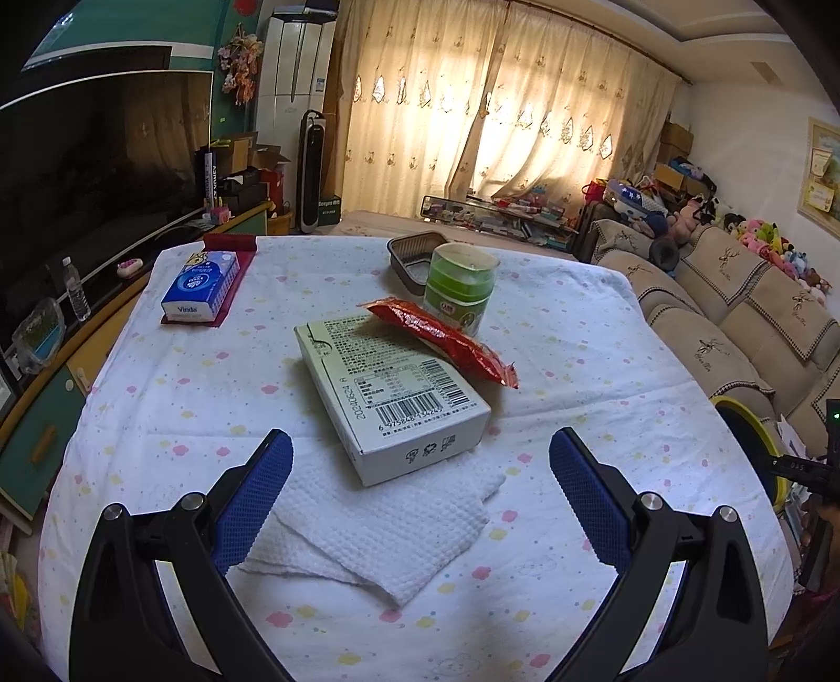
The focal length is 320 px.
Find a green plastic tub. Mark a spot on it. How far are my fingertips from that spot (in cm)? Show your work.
Where the fingertips would meet: pixel (417, 429), depth: about 13.1 cm
Green plastic tub: pixel (460, 291), depth: about 24.0 cm
Forward = object depth - fingertip depth = 24.0 - 13.1 = 10.9 cm
Right of the fingertips: about 3.2 cm
Down from the fingertips: about -7.5 cm
Total distance = sqrt(forward^2 + right^2 + down^2) = sqrt(10.9^2 + 3.2^2 + (-7.5)^2) = 13.6 cm
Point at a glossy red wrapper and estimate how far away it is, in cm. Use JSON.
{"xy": [443, 335], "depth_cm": 19.2}
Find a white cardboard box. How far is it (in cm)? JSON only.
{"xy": [390, 388], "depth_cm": 16.6}
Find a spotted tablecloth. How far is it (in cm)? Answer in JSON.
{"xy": [157, 398], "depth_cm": 16.6}
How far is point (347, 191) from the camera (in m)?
2.518
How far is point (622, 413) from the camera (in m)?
0.228
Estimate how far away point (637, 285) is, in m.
1.439
